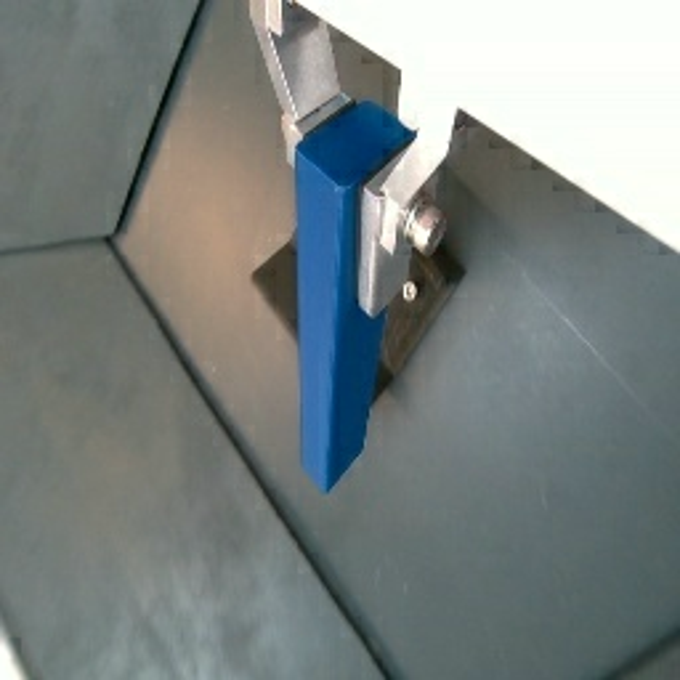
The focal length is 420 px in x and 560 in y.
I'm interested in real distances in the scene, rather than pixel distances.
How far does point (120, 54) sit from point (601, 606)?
0.498 m

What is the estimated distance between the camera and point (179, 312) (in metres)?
0.415

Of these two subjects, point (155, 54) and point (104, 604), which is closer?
point (104, 604)

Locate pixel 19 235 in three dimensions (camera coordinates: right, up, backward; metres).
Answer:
(-0.324, 0.082, -0.425)

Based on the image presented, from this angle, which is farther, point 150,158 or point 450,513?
point 150,158

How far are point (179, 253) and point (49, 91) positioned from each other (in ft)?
0.503

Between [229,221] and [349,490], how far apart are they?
0.679 ft

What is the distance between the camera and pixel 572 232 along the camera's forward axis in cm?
25.8

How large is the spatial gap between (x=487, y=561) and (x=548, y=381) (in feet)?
0.363

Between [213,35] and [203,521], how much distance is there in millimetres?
321

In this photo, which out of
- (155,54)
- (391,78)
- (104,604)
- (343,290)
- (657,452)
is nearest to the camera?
(343,290)

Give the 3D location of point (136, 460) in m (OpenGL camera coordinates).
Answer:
(-0.179, -0.083, -0.376)

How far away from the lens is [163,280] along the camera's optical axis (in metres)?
0.420

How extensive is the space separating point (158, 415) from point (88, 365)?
0.080 metres

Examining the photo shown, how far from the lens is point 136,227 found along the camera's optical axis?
1.408 feet

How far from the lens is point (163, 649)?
0.333 m

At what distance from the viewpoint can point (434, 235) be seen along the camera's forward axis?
10.8cm

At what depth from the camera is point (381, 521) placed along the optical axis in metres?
0.339

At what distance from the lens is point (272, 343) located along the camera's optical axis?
1.209 feet

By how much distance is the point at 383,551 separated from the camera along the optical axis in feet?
1.118

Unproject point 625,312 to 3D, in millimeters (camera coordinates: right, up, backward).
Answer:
(178, 13, -249)

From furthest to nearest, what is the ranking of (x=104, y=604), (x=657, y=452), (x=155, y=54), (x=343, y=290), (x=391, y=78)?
(x=155, y=54), (x=104, y=604), (x=391, y=78), (x=657, y=452), (x=343, y=290)
